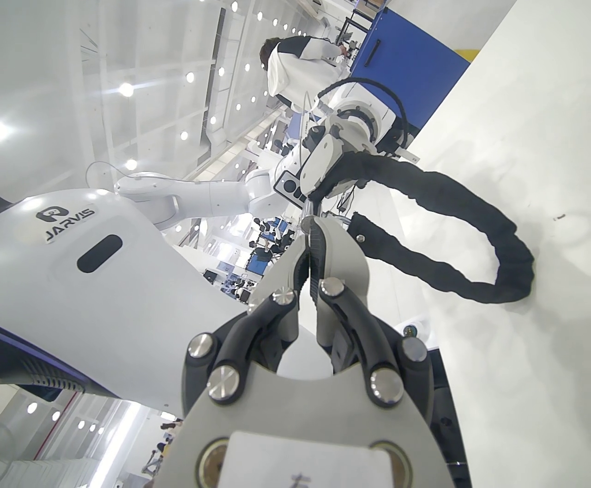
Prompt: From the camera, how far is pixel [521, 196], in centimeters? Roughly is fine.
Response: 28

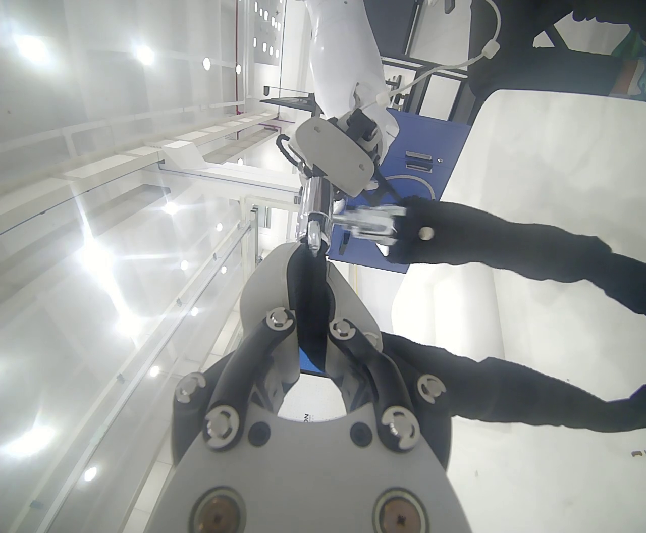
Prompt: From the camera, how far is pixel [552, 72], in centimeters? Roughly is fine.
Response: 67

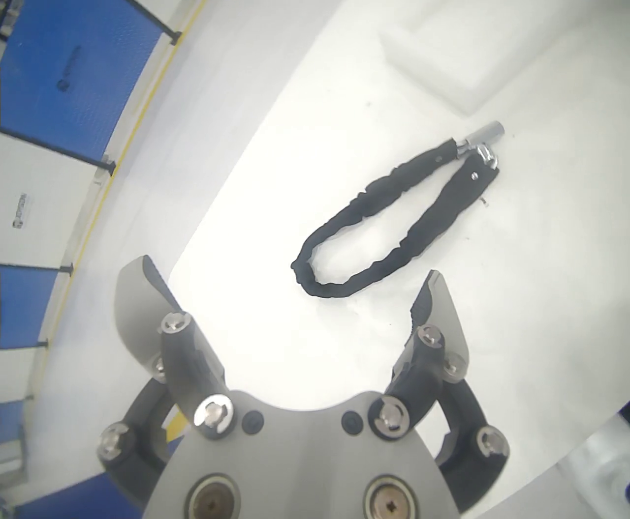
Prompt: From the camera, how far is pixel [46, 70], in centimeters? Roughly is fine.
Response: 155

